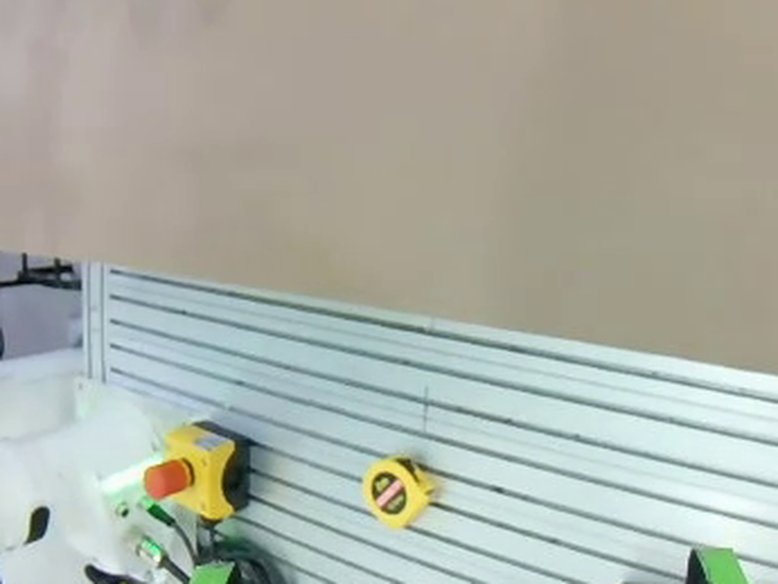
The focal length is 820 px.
The tape measure located at [395, 483] lies at roughly 70.7 cm from the camera.
The breadth of the tape measure located at [395, 483] is about 5.9 cm.
